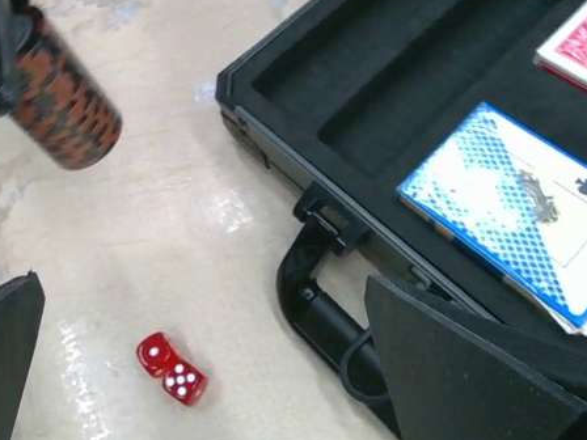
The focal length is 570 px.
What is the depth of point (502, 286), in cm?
24.2
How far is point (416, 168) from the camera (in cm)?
27.5
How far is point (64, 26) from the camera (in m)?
0.46
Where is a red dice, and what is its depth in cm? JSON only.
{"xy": [165, 366], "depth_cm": 29.4}
